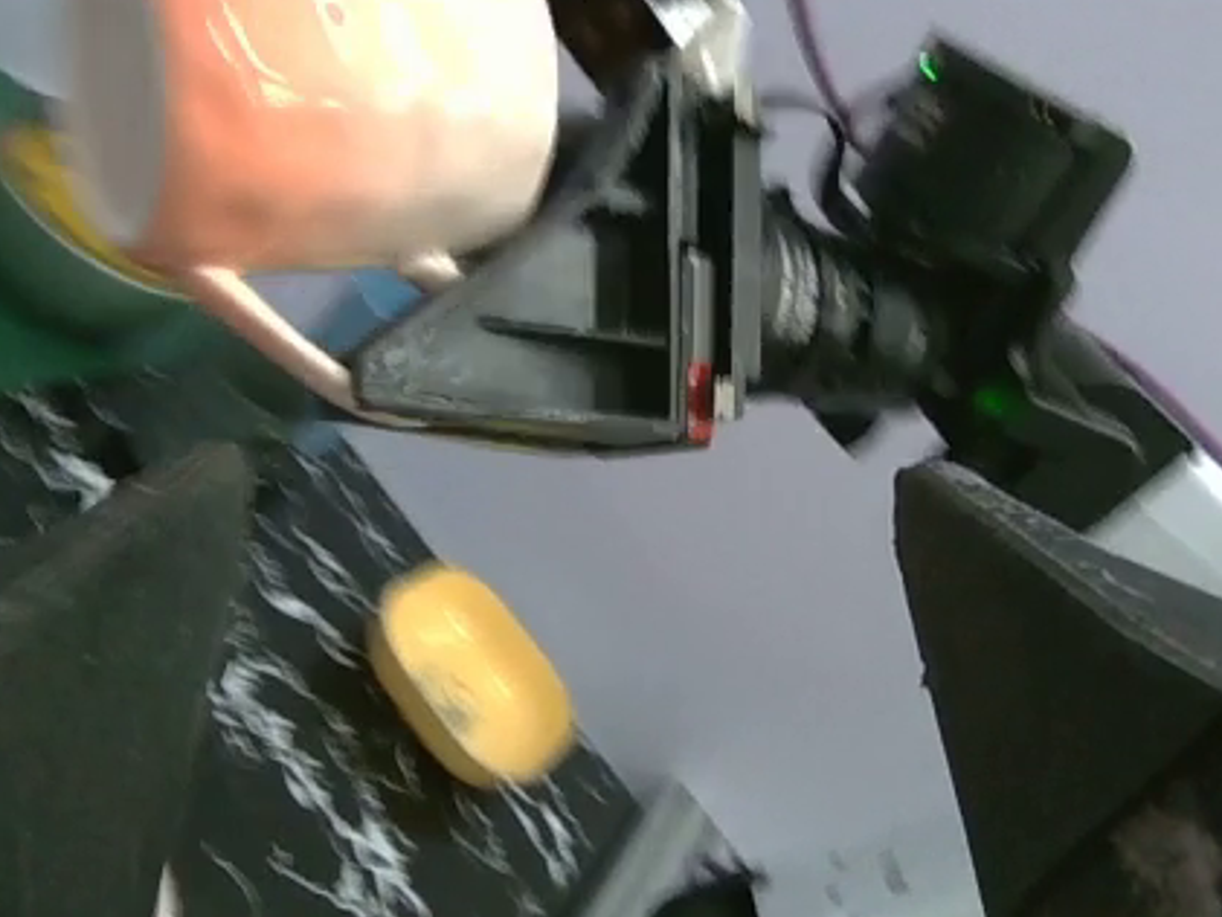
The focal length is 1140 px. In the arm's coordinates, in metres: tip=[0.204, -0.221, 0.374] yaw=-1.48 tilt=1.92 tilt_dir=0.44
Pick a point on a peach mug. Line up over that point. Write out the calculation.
Peach mug: pixel (314, 68)
Spot straight below the gripper: below the image
Error right in the image ~ -0.063 m
Error up in the image ~ 0.070 m
Image right, in the arm's axes = (cos(yaw), sin(yaw)) = (cos(-1.48), sin(-1.48)) = (0.091, -0.996)
Image up, in the arm's axes = (-sin(yaw), cos(yaw)) = (0.996, 0.091)
Move = error right * image right + error up * image up = -0.063 * (0.091, -0.996) + 0.070 * (0.996, 0.091) = (0.064, 0.069) m
Target = tip + move = (0.204, -0.221) + (0.064, 0.069) = (0.268, -0.152) m
Distance to move = sqrt(0.064**2 + 0.069**2) = 0.094 m
Lined up before moving (within 0.02 m)? 0.094 >= 0.02, so no
